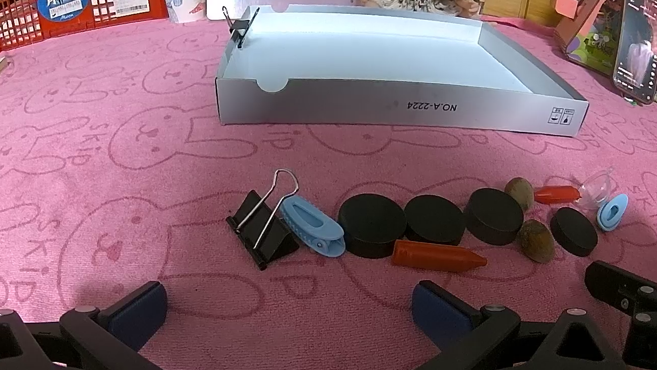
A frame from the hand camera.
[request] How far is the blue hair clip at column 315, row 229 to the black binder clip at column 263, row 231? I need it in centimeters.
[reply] Close to 2.3 centimeters.
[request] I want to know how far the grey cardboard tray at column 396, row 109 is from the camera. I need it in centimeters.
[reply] Approximately 24.7 centimeters.
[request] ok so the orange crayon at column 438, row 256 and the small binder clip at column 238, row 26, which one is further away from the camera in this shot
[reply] Looks like the small binder clip.
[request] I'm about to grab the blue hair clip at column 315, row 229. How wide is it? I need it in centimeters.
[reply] That'd be about 1.6 centimeters.
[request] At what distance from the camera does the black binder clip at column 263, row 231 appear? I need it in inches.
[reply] It's 6.7 inches away.
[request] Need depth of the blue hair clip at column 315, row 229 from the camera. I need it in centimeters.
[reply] It's roughly 16.8 centimeters from the lens.
